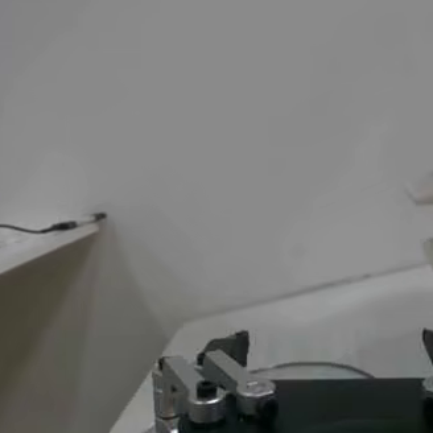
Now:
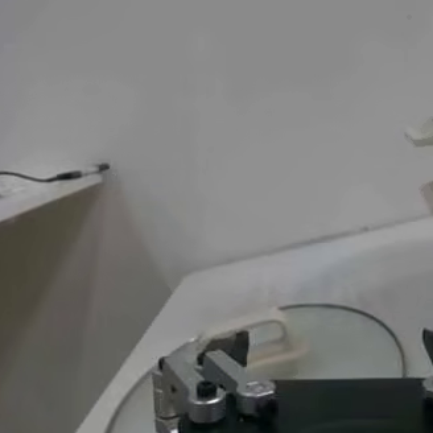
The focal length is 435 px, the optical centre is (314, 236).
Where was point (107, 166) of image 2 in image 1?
[104, 216]
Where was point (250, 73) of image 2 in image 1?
[248, 122]
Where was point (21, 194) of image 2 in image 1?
[15, 245]
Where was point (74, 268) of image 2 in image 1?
[68, 319]
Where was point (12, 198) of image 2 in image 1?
[6, 249]
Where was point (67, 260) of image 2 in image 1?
[61, 311]
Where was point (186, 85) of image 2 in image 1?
[184, 135]
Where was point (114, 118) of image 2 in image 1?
[111, 168]
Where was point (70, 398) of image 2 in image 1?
out of view
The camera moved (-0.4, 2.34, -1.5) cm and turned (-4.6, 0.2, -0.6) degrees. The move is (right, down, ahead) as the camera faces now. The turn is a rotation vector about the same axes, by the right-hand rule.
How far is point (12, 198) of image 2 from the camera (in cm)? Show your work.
Same point in image 1: (6, 249)
Lens distortion: too large to triangulate
Depth by eye: about 62.1 cm
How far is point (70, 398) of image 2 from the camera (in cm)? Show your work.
Same point in image 1: out of view, so can't triangulate
Depth by eye: about 89.2 cm
